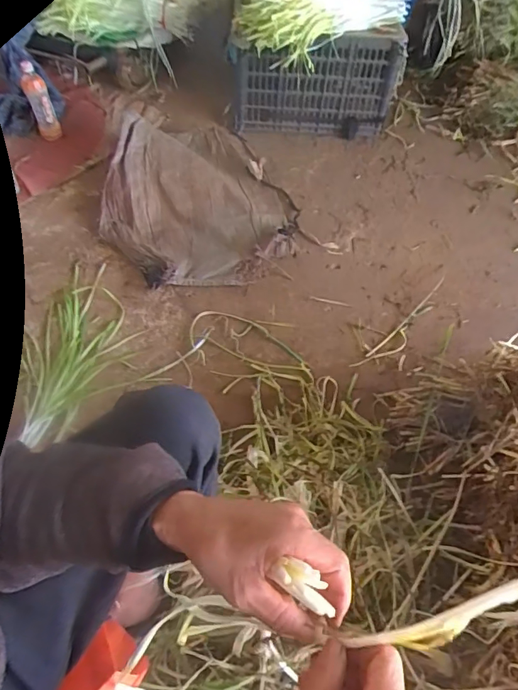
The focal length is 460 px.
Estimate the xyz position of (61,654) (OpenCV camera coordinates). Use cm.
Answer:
(-18.6, 29.2, 43.6)

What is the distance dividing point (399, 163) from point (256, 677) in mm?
1382

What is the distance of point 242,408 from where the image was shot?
3.134 feet

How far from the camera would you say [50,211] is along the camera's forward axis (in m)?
1.298

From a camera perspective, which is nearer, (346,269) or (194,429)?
(194,429)

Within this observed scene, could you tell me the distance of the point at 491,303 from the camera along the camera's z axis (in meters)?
1.132

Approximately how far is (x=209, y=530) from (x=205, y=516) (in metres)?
0.010

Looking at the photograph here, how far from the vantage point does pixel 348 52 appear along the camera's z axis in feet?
4.600

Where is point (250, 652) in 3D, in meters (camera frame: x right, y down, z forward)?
(-0.011, 0.386, 0.582)

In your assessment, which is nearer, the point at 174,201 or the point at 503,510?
the point at 503,510

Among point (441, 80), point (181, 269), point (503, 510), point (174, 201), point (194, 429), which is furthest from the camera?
point (441, 80)

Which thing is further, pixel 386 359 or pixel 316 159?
pixel 316 159

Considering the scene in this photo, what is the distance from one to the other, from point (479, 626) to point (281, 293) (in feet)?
2.519

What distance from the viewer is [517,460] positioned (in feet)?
2.181

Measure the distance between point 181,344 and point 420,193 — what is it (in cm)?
86.4

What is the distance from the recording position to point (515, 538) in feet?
2.012

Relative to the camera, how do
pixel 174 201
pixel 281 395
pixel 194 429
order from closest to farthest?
pixel 194 429 → pixel 281 395 → pixel 174 201

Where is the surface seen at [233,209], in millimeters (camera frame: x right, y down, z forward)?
(-69, -366, 1252)

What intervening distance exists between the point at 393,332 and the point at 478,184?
0.681 m

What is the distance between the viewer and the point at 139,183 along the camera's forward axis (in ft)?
4.186

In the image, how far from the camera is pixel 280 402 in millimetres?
940

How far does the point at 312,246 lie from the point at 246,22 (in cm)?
65.1

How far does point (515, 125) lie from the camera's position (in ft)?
5.400
